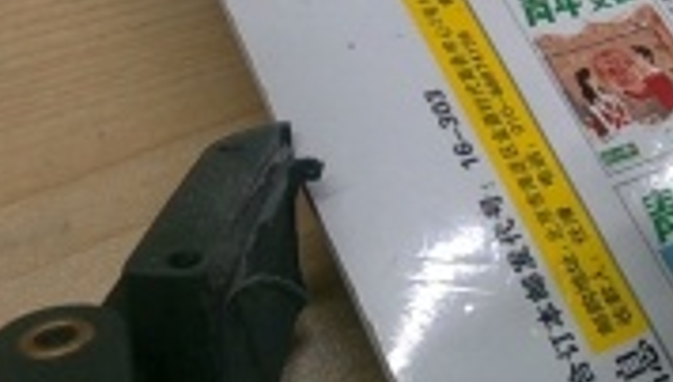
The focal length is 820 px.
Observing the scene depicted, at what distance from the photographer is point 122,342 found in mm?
67

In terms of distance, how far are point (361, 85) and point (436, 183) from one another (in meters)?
0.016

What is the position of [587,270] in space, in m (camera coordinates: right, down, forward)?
(0.029, 0.009, 0.092)

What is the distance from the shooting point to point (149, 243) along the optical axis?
0.075m

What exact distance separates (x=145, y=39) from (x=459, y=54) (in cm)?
5.7

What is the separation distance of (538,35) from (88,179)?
2.69 inches

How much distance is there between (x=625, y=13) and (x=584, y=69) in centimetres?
1.4

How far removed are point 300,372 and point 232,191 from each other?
4.1cm

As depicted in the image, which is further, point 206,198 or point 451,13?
point 451,13

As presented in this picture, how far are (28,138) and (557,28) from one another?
3.13 inches

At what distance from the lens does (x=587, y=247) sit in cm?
9.4

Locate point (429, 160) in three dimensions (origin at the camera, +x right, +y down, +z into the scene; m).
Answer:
(0.011, -0.004, 0.097)

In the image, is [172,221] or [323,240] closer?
[172,221]

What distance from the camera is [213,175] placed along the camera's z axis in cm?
8.6

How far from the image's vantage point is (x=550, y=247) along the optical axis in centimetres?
9.3

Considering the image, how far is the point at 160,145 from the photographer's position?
0.128 metres

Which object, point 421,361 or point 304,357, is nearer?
point 421,361

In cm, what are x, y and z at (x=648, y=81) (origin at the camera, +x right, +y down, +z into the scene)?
(4.2, -1.5, 10.5)

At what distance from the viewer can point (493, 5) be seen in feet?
0.362

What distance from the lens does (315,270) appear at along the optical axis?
0.349 feet

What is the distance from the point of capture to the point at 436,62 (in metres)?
0.103
